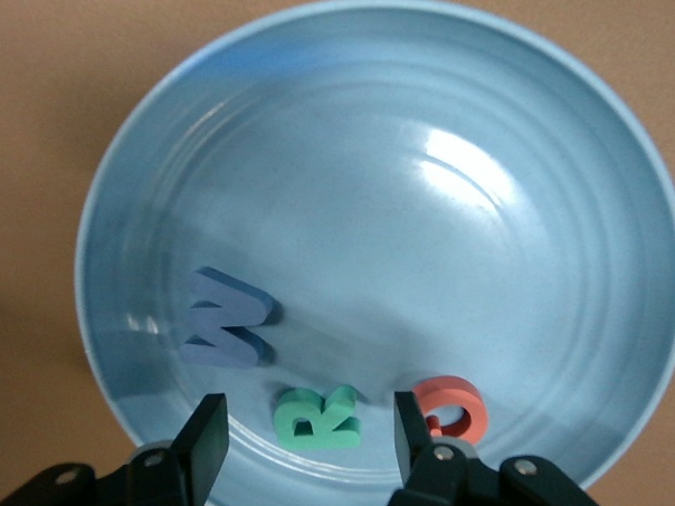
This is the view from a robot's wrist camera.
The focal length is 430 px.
1. Please identify which of the spot at pixel (631,107) and the spot at pixel (60,438) is nearest the camera. Use a full sentence.
Of the spot at pixel (631,107) and the spot at pixel (60,438), the shallower in depth is the spot at pixel (631,107).
2. Figure out whether the spot at pixel (586,107) or the blue plate located at (426,227) is nearer the camera. Use a full sentence.
Of the blue plate located at (426,227) and the spot at pixel (586,107), the camera is closer to the spot at pixel (586,107).
3. Q: distance between the blue plate located at (426,227) and the spot at pixel (491,1)? Use a full sentence.
The direct distance between the blue plate located at (426,227) and the spot at pixel (491,1) works out to 73 millimeters.
4. How far from the camera would you say the spot at pixel (491,1) is? Use a full sentence.
The camera depth at the spot at pixel (491,1) is 132 millimeters.
5. Between the spot at pixel (586,107) and the spot at pixel (225,122), what's the distance? Use a full sentence.
The spot at pixel (586,107) and the spot at pixel (225,122) sit about 108 millimeters from each other.
